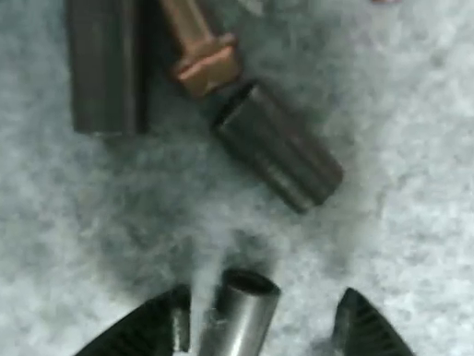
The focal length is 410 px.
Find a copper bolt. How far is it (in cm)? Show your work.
Position in the image: (207, 66)
Opposite edges: (181, 47), (234, 37)
Size in the image = sqrt((234 - 181)^2 + (47 - 37)^2) = 54 px
Real size: about 1.3 cm
Distance = focal length * real size / size in the image = 410 * 1.3 / 54 = 9.9 cm
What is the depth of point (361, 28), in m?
0.113
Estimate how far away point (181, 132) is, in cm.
11.1
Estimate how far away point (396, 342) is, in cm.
9.7
